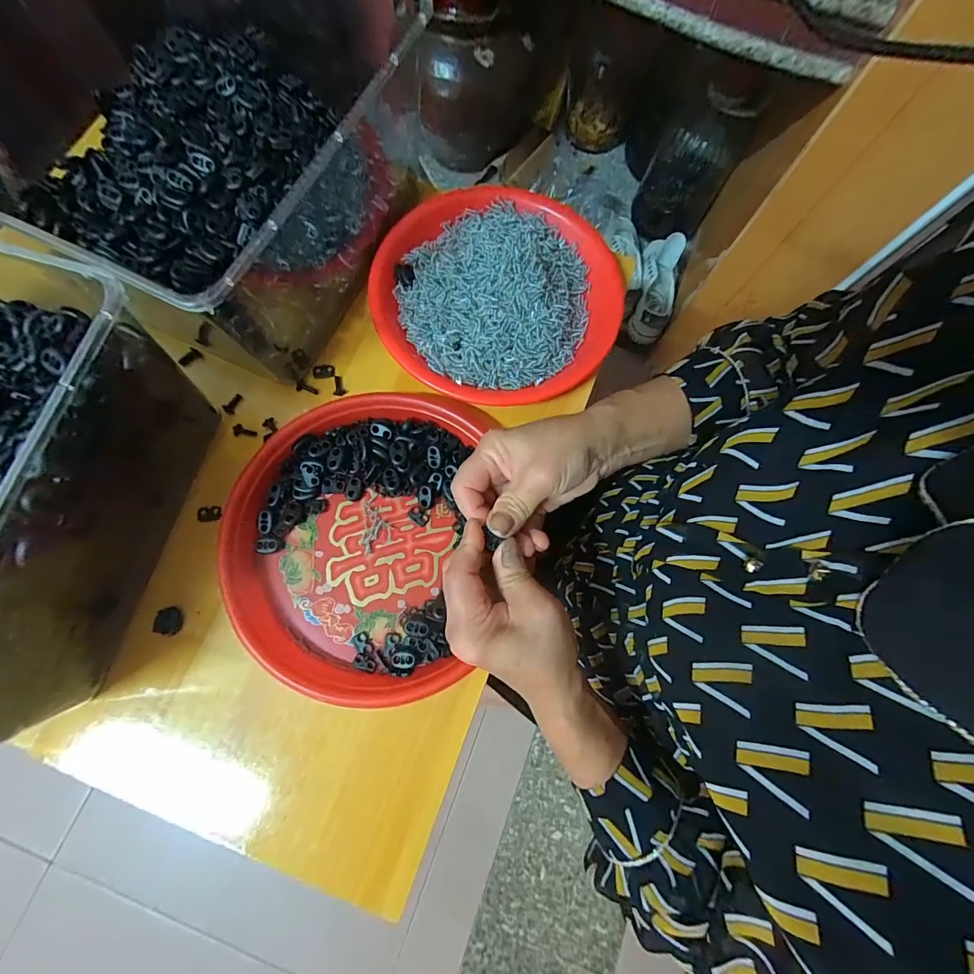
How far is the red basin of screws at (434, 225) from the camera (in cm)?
38.1
